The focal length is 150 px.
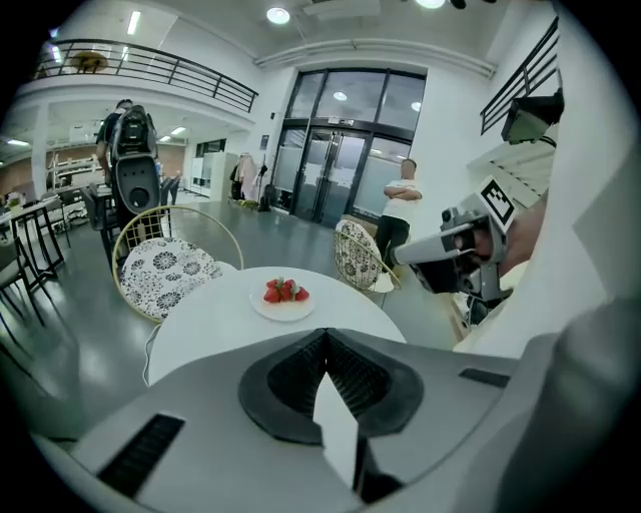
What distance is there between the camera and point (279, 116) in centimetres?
322.2

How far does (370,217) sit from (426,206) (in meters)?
1.278

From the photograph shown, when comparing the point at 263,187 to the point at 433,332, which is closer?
the point at 433,332

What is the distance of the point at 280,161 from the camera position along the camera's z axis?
380.4 cm

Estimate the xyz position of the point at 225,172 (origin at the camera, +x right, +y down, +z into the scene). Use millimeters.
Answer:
(-2872, -2432, 3753)

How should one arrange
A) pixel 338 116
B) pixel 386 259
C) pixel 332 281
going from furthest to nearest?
1. pixel 338 116
2. pixel 386 259
3. pixel 332 281

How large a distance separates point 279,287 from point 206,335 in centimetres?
17.4

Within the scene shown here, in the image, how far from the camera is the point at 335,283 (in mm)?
463

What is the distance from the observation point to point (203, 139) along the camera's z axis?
378.1 cm

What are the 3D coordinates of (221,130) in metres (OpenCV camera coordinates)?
(-3.194, -3.940, 3.483)

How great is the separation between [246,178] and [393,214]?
372.6 cm

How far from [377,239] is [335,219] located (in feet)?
6.332

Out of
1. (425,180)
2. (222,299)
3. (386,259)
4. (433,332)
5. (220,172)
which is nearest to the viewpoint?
(222,299)

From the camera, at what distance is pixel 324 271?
202.8cm

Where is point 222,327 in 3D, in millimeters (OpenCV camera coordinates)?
(-178, 131, 228)

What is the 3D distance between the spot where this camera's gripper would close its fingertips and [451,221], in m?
0.225

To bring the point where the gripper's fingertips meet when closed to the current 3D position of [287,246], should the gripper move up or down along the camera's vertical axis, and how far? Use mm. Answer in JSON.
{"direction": "up", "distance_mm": 171}

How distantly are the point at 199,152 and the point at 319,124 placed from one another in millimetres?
4711

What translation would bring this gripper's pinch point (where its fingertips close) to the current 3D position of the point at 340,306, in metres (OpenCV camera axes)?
(0.037, 0.078, 0.261)

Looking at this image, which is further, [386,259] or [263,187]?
[263,187]

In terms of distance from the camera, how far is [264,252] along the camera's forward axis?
2046 millimetres

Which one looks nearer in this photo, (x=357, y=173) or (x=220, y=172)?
(x=357, y=173)

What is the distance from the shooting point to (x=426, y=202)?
2.446m

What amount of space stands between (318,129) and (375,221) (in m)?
2.767

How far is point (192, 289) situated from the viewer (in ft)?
1.538

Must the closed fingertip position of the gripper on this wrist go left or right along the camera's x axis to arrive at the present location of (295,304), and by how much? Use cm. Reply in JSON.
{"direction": "left", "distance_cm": 6.7}

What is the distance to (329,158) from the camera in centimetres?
338.4
